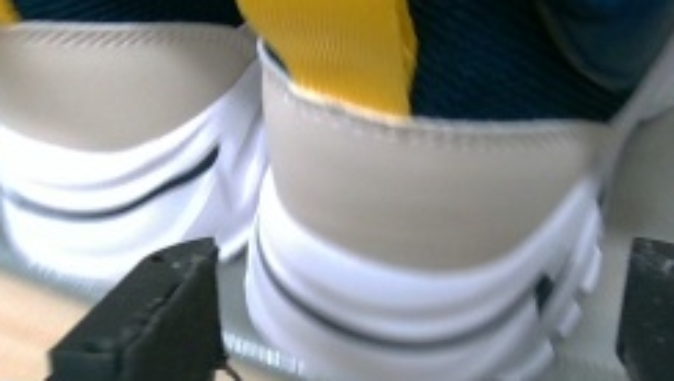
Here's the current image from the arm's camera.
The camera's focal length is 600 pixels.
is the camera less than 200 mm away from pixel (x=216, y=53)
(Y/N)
Y.
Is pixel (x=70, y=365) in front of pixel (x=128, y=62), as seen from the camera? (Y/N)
Y.
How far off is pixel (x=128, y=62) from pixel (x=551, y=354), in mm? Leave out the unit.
116
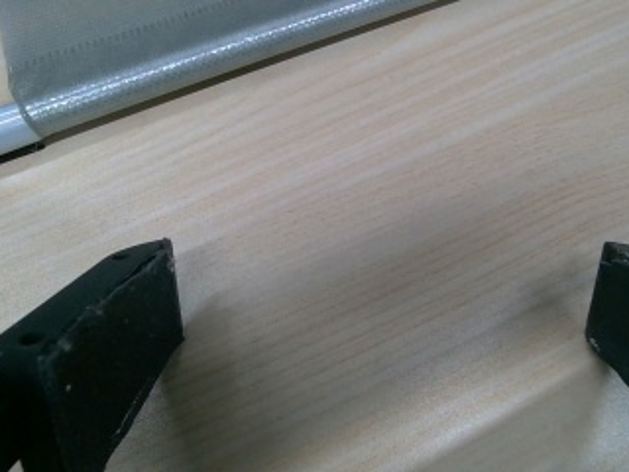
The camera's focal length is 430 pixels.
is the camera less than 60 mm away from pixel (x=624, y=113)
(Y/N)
N.
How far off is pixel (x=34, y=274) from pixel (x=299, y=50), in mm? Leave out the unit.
101
